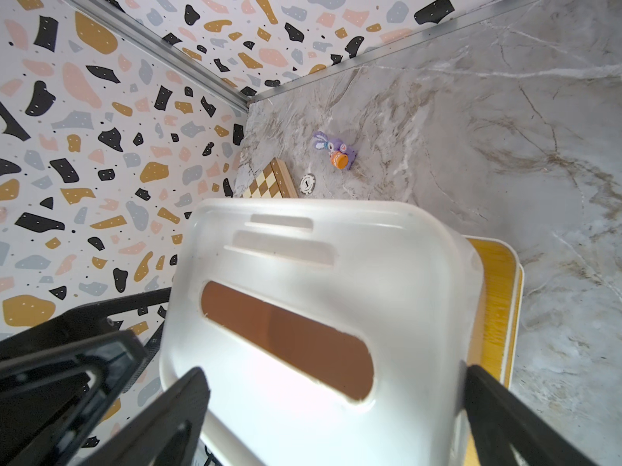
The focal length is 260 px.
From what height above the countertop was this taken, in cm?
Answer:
36.5 cm
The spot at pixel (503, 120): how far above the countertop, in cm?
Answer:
0.0 cm
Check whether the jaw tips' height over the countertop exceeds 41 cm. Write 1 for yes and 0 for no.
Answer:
0
